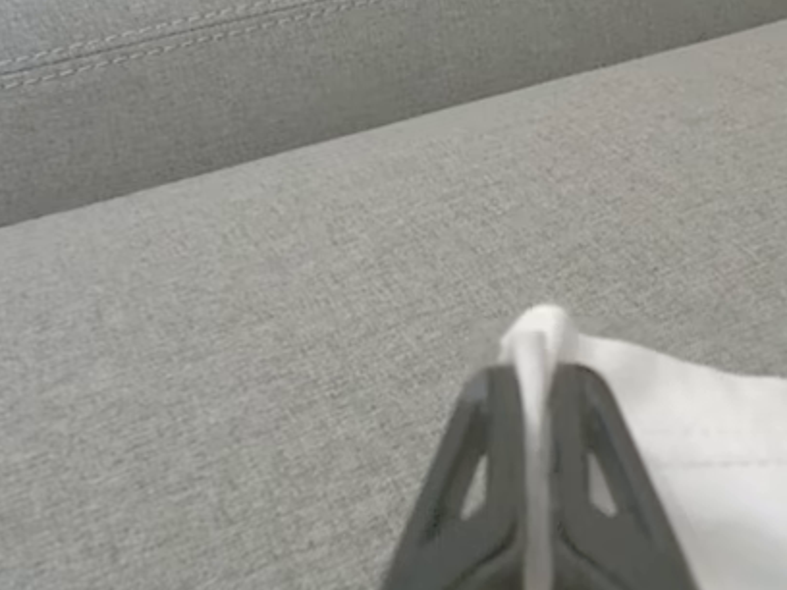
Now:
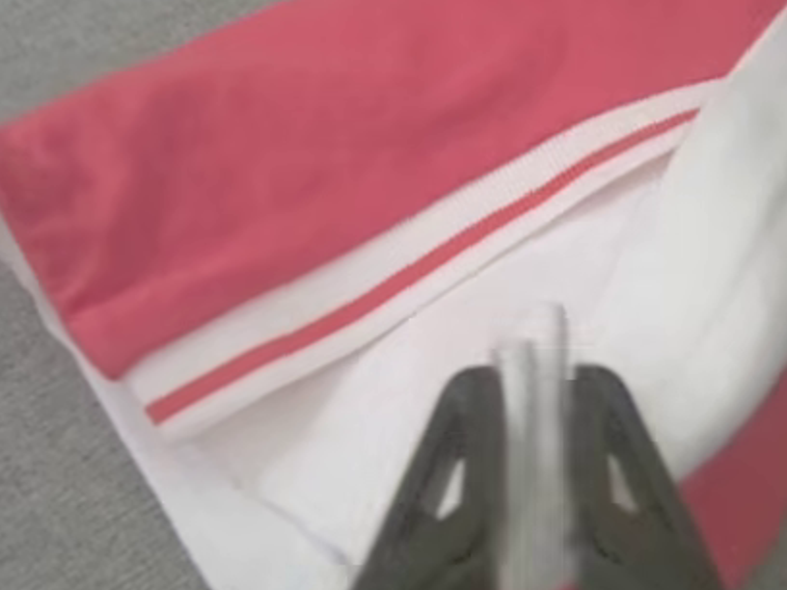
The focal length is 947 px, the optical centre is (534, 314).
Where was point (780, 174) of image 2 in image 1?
out of view
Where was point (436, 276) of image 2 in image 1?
out of view
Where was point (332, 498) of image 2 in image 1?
out of view
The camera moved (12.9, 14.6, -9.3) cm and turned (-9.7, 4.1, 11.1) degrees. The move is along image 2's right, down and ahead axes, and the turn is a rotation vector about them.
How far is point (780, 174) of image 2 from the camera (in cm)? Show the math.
Match in image 1: out of view, so can't triangulate
Depth ≈ 14.2 cm
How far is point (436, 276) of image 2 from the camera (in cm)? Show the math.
Match in image 1: out of view, so can't triangulate
Depth ≈ 17.1 cm
